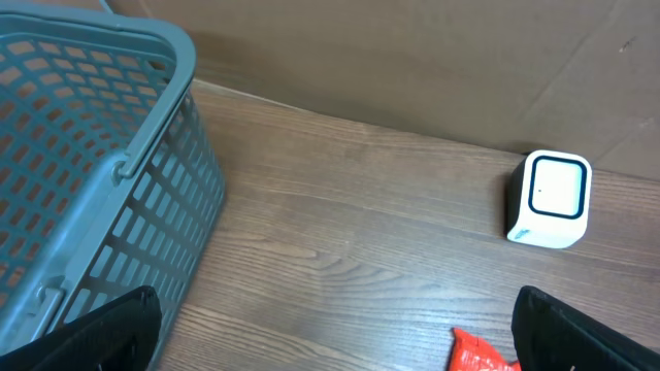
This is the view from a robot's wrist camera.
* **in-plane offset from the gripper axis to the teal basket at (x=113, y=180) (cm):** 18.3 to the left and 4.7 down
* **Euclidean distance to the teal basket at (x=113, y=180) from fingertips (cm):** 26.3
